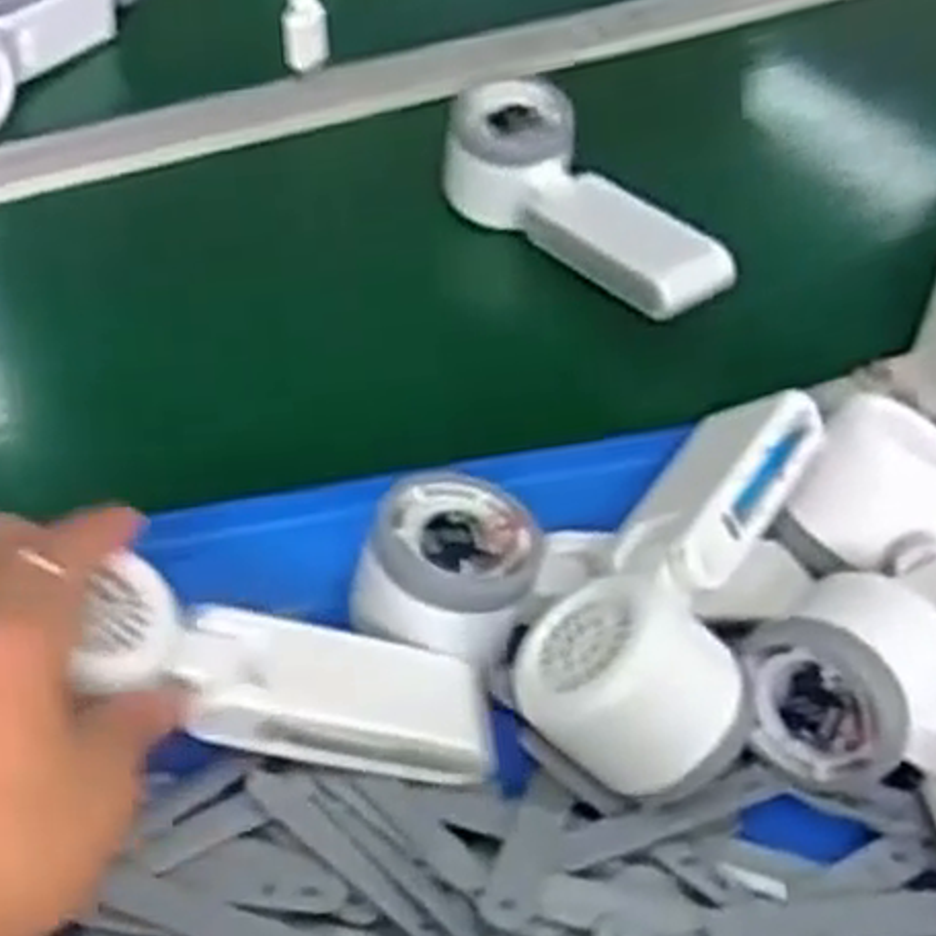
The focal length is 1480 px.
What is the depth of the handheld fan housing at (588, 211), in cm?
69.5
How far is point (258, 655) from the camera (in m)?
0.457
